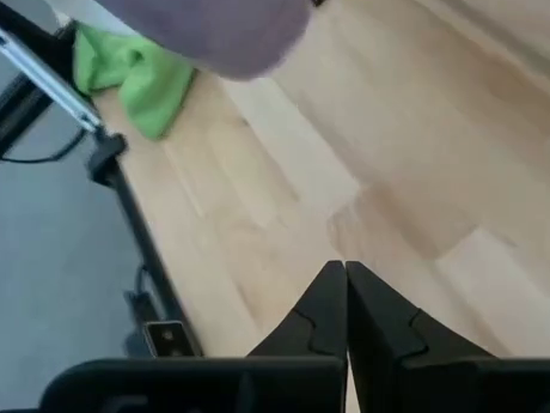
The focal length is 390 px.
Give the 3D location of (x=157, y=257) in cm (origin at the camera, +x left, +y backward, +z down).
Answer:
(11.4, -39.2, 5.1)

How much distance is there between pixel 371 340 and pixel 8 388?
2.111m

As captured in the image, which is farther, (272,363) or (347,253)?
(347,253)

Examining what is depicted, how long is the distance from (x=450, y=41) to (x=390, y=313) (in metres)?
0.301

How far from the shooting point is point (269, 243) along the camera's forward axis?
33.2cm

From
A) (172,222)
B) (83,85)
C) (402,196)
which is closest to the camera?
(402,196)

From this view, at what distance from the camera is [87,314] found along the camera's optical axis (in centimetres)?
160.9

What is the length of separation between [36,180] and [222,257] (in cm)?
206.7

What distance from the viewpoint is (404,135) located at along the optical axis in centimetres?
29.7

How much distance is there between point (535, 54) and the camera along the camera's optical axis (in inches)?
10.44

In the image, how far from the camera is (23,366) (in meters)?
1.705

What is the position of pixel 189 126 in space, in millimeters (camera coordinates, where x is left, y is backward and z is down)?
(89, -419, -84)

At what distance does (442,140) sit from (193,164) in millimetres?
240

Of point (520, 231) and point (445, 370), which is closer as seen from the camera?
point (445, 370)

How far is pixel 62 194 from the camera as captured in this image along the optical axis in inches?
75.49

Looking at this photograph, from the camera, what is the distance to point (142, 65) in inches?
16.03

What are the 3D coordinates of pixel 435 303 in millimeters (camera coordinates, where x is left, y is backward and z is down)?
(-110, -254, 66)

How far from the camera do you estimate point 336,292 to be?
82 millimetres

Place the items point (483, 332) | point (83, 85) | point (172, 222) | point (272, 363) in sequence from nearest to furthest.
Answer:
point (272, 363) < point (483, 332) < point (172, 222) < point (83, 85)

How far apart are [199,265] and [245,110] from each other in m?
0.155

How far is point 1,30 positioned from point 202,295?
0.394 meters

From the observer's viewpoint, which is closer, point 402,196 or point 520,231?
point 520,231

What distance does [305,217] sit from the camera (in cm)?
32.1
